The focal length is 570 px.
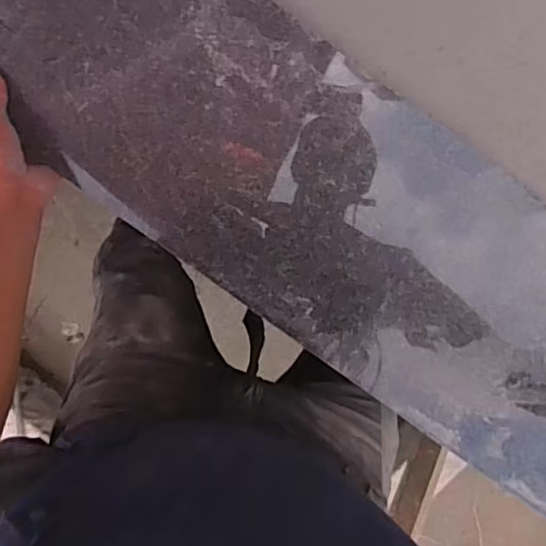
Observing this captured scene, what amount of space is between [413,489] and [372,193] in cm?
72.8

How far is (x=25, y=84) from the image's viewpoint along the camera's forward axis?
538 mm

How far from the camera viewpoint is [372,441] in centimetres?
66.8

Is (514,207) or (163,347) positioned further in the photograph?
(163,347)

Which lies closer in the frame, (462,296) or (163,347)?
(462,296)

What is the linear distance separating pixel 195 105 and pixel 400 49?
8.19 inches

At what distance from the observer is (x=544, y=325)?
56.8 centimetres

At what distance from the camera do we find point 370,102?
0.515 metres

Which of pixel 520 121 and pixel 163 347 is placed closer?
pixel 520 121

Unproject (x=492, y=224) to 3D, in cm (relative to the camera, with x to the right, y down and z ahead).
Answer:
(21.4, -5.1, 54.0)

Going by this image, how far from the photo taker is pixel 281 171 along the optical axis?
1.789ft

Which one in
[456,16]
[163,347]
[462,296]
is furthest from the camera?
[163,347]

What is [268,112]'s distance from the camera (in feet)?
1.730

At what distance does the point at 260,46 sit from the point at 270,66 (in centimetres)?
2.1

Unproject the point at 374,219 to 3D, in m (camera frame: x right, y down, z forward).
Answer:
(0.101, -0.057, 0.552)

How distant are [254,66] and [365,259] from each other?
218 mm

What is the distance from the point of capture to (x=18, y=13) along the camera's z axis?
523 mm

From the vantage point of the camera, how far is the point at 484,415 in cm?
60.5

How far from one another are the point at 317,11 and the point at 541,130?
251 mm

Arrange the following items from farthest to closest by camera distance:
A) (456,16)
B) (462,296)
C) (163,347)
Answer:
(163,347) → (462,296) → (456,16)

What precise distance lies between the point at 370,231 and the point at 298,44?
7.63 inches

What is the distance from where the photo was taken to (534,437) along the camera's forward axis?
60.6 cm

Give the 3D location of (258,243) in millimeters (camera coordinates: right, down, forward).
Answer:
(-13, -34, 568)
